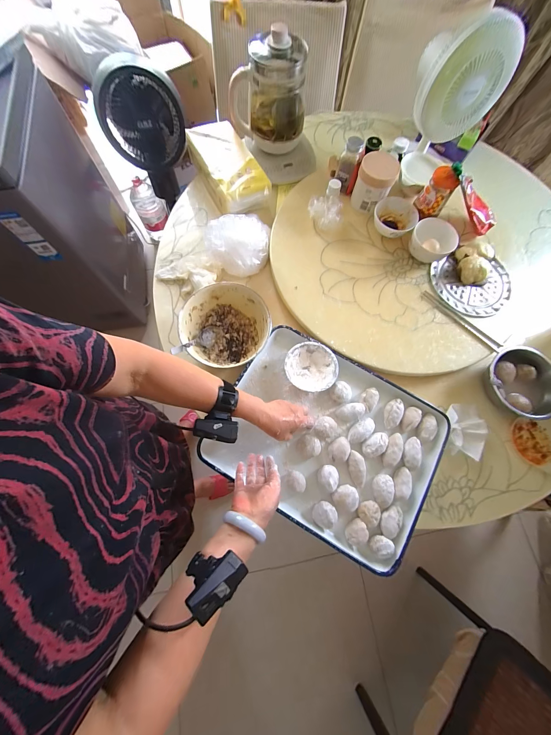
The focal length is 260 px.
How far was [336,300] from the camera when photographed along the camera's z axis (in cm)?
66.8

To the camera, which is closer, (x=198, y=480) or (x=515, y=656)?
(x=515, y=656)

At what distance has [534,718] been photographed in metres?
0.704

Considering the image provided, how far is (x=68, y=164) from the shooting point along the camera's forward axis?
1.074 meters

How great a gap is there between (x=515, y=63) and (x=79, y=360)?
3.662 feet

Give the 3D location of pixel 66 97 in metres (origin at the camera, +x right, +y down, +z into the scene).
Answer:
(-0.852, -1.100, 1.077)

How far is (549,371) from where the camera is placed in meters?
0.586

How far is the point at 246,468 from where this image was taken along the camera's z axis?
51.6 cm

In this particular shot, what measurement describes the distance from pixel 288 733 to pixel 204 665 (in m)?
0.410

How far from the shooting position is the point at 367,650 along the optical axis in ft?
3.525

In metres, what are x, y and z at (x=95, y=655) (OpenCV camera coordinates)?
(-0.146, 0.234, 0.214)

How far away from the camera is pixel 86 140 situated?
4.205 ft

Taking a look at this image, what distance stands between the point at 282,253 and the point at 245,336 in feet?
0.831

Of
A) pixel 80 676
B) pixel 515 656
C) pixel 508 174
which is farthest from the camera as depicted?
pixel 508 174

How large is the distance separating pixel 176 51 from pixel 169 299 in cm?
133.8

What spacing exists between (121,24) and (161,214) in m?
0.673

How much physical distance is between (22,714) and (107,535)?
0.321 feet

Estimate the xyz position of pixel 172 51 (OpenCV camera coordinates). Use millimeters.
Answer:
(-462, -1416, 1182)

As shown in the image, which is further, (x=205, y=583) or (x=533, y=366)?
(x=533, y=366)

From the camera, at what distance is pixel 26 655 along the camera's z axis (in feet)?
0.551

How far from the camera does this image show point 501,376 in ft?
2.057

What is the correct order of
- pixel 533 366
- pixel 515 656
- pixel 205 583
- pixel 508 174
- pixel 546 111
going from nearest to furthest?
pixel 205 583, pixel 533 366, pixel 515 656, pixel 508 174, pixel 546 111
